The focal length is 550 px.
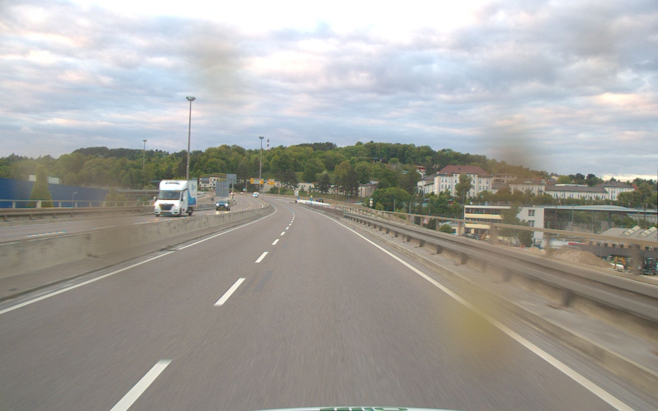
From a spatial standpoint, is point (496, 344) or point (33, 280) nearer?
point (496, 344)

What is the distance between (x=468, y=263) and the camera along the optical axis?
1257cm

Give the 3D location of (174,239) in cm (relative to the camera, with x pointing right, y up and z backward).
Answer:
(-597, -133, -2062)

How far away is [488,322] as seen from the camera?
7314mm

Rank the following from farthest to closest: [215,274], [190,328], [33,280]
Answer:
[215,274], [33,280], [190,328]

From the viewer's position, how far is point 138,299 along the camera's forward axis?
8864mm

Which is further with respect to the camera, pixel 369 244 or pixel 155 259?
pixel 369 244

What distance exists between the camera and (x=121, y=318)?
7.38 metres

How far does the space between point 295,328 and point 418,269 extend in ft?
21.5

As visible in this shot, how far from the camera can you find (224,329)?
6.76 meters

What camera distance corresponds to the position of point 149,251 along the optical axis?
16398 mm

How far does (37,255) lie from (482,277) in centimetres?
866

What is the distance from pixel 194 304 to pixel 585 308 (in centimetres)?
551

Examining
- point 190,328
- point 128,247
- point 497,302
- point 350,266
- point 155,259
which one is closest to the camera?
point 190,328

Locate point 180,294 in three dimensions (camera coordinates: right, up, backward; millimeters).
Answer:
(-2608, -1482, -9358)

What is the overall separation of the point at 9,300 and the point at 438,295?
22.4 ft

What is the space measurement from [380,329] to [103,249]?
9.89m

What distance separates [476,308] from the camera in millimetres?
8283

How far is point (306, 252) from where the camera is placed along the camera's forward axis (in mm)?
17287

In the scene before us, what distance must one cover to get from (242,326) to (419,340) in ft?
7.29

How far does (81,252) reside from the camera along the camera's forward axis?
13.0 m

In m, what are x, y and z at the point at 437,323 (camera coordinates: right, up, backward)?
(1.34, -1.50, -7.20)
